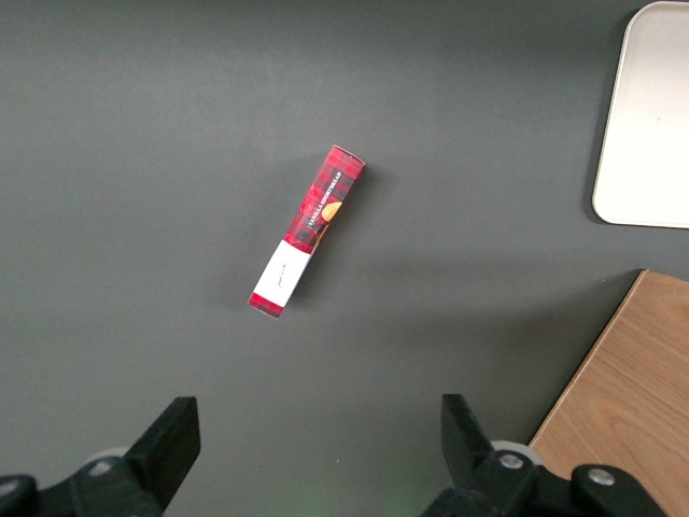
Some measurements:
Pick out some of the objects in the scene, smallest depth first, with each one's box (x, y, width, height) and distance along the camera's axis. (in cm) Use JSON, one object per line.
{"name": "red plaid box", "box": [249, 146, 116, 172], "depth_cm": 44.9}
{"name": "wooden board", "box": [531, 270, 158, 246], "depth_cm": 50.4}
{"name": "white tray", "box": [593, 1, 96, 227], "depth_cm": 53.6}

